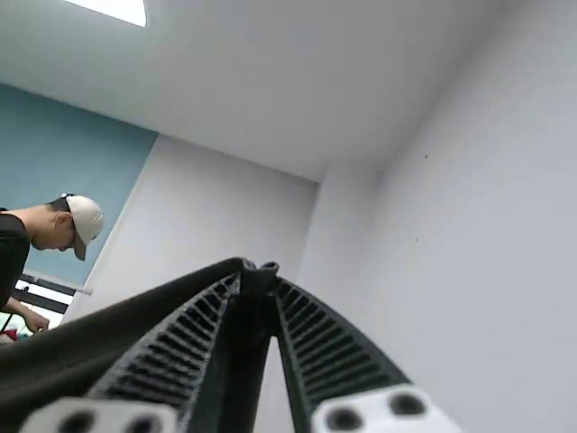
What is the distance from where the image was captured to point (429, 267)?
104.7 centimetres

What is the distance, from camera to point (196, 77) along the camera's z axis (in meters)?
1.71

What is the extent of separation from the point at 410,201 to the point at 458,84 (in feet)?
1.34

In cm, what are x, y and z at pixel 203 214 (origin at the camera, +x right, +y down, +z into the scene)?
(-37.8, 1.6, 193.3)

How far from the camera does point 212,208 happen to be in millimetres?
1952

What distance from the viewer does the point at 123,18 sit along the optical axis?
60.22 inches

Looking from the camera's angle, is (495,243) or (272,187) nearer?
(495,243)

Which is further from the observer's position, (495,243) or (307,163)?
(307,163)

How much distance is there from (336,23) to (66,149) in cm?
144.6

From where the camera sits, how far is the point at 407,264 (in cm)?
117.9

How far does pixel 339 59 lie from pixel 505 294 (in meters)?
1.01

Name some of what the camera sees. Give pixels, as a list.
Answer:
- shirt fabric [82, 353]

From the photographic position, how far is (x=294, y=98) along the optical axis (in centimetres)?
164.9

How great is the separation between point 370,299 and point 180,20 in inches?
47.35

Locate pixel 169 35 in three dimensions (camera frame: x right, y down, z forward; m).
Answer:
(-0.439, -0.674, 1.583)

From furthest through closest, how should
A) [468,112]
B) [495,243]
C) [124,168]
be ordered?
[124,168] → [468,112] → [495,243]

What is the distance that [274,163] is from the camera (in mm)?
2015

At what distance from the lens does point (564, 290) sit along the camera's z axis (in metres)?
0.61
